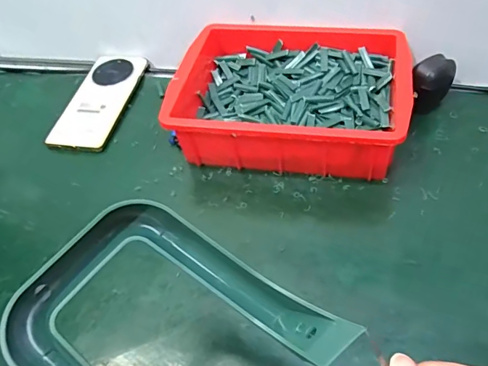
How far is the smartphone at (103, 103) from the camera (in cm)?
53.1
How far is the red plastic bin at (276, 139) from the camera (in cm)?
47.2
